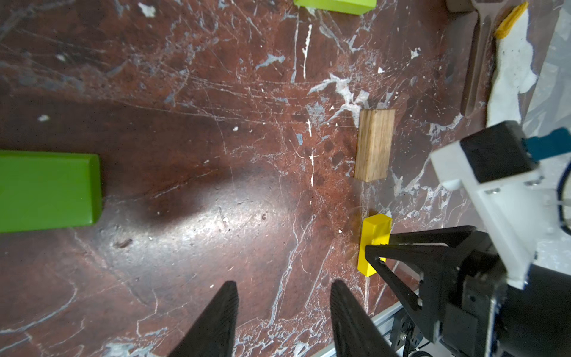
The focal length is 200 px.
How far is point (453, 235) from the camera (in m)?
0.18
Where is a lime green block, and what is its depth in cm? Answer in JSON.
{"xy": [50, 184], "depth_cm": 8.3}
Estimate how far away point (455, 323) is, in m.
0.13
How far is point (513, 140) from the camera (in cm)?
11.9
